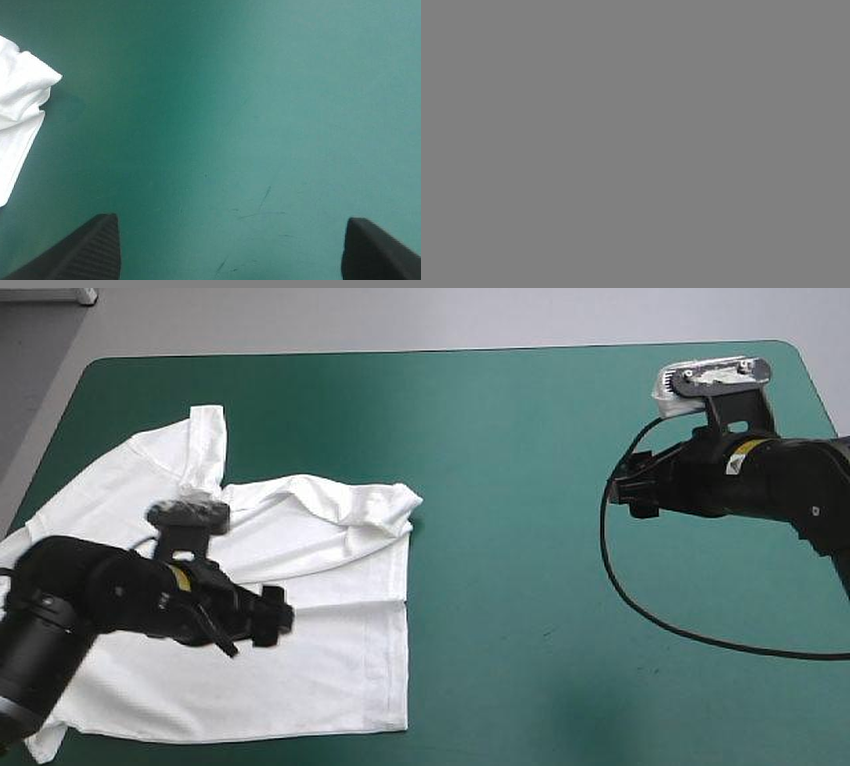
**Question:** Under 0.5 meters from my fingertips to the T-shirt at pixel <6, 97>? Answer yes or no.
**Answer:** yes

